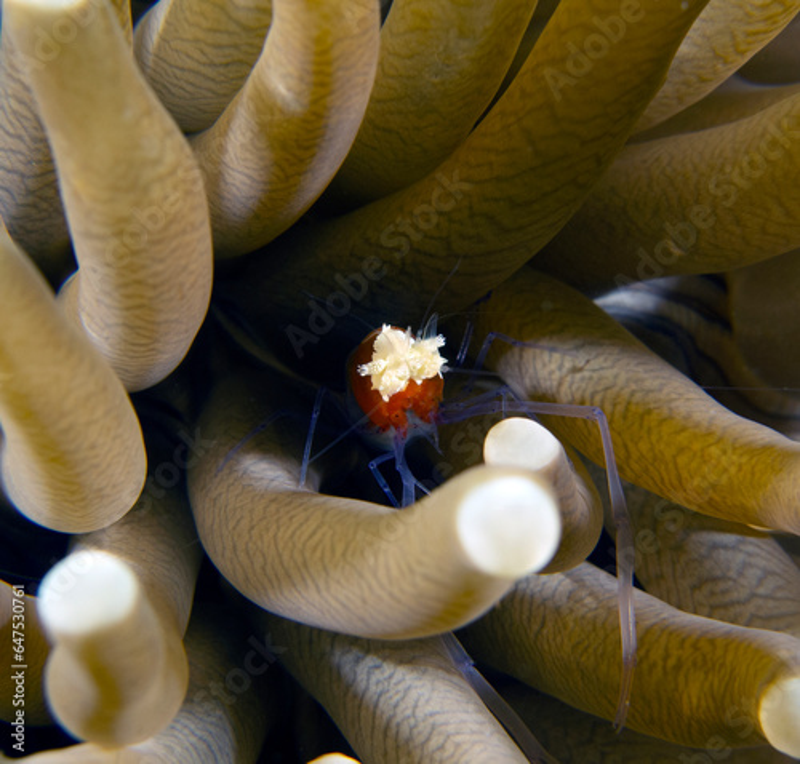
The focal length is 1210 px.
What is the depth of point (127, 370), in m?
0.04
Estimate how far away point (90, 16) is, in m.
0.03
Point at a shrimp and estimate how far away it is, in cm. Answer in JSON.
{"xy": [418, 411], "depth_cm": 5.5}
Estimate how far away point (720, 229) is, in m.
0.05
